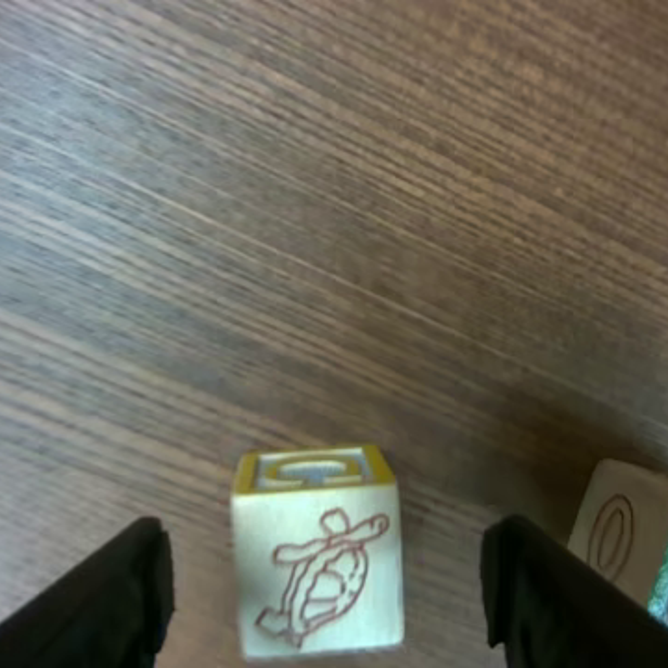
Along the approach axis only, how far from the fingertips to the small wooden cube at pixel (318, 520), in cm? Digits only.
1.2

